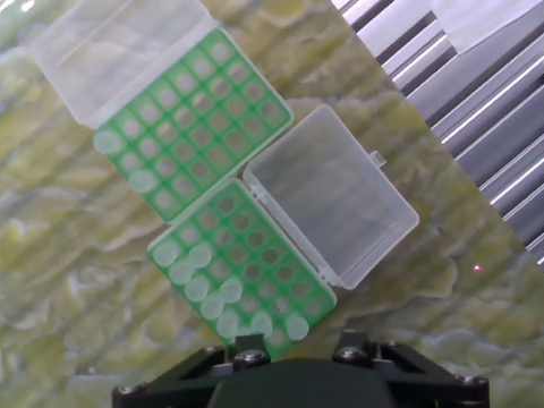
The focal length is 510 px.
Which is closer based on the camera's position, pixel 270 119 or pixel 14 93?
pixel 270 119

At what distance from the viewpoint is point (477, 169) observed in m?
0.507

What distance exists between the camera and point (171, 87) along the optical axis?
378mm

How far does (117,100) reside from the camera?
1.689 feet

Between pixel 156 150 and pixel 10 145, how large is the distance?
0.735ft

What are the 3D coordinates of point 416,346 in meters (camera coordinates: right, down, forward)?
(0.149, 0.147, 0.523)

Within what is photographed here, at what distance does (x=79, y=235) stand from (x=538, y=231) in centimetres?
46.5

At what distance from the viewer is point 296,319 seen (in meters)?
0.387

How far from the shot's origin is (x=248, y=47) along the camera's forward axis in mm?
505

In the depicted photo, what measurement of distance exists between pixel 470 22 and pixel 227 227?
1.059ft

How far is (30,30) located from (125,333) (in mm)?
313

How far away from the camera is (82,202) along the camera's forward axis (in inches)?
20.76

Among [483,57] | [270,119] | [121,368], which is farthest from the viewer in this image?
[121,368]

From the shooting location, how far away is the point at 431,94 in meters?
0.503

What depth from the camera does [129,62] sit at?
1.677 ft

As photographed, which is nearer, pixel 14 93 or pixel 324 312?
pixel 324 312

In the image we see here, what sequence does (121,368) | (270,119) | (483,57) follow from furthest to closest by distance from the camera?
(121,368)
(483,57)
(270,119)

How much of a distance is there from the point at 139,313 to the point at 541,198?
425mm

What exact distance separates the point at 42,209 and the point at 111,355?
0.534 feet

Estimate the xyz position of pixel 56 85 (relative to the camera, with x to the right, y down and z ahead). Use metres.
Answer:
(-0.209, -0.115, 0.517)

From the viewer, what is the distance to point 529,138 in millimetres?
502

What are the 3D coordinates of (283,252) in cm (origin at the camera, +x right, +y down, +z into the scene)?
(0.9, 3.6, 38.6)

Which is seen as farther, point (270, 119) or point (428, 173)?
point (428, 173)
